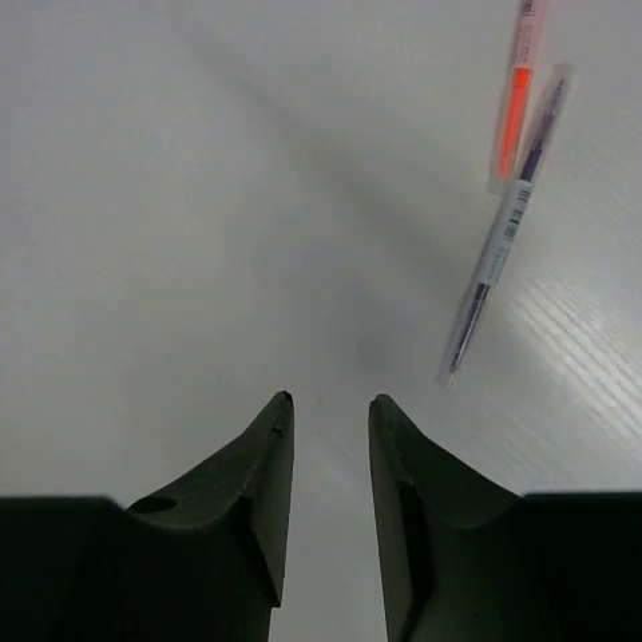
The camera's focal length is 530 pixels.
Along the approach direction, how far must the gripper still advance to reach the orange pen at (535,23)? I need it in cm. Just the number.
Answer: 16.6
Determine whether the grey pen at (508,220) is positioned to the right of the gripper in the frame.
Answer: Yes.
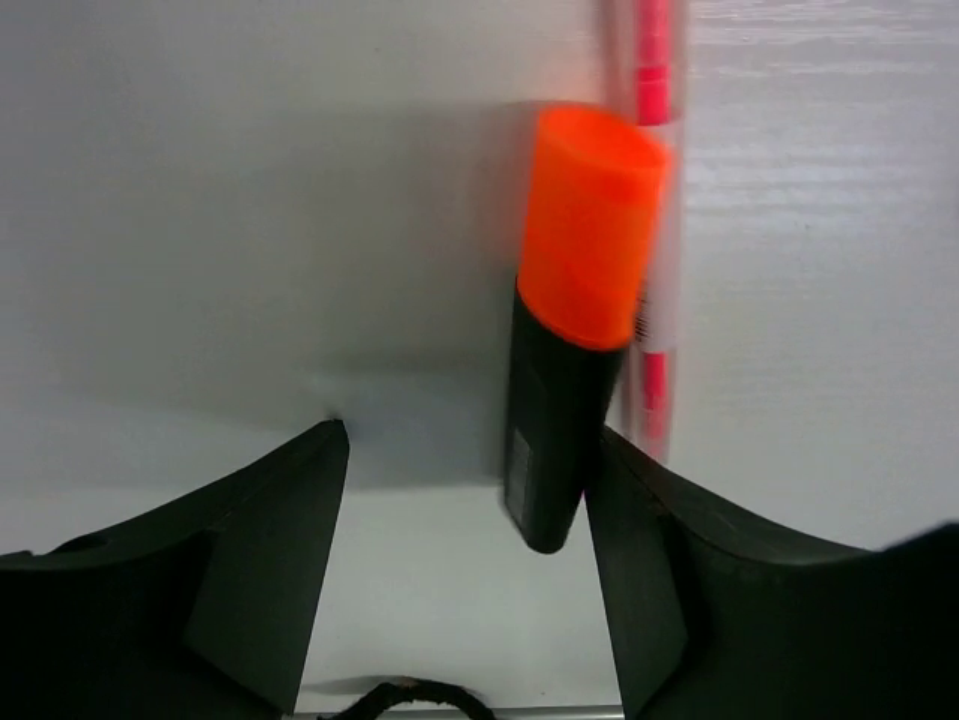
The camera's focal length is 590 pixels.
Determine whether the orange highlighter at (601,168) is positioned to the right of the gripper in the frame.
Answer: Yes.
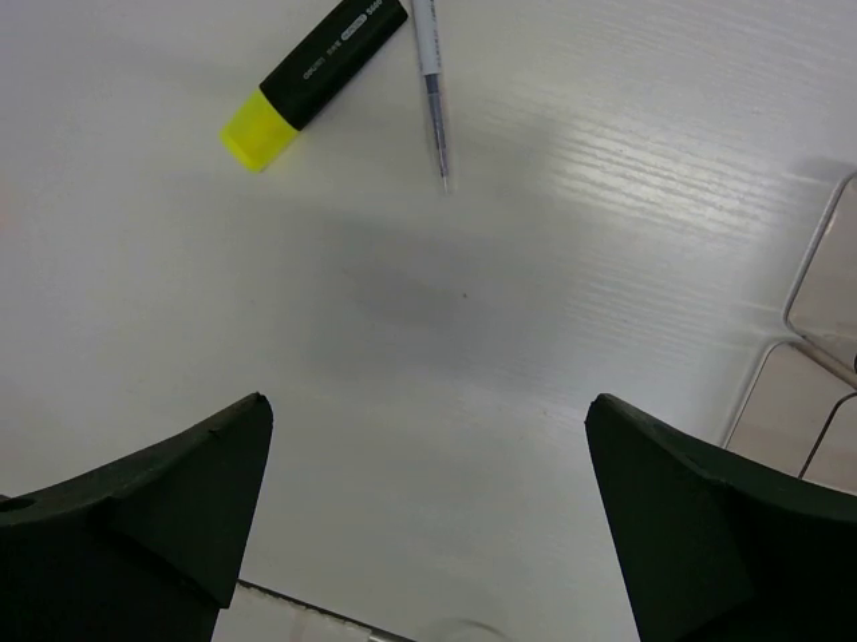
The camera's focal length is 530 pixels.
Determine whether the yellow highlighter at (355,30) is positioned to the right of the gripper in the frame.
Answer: No.
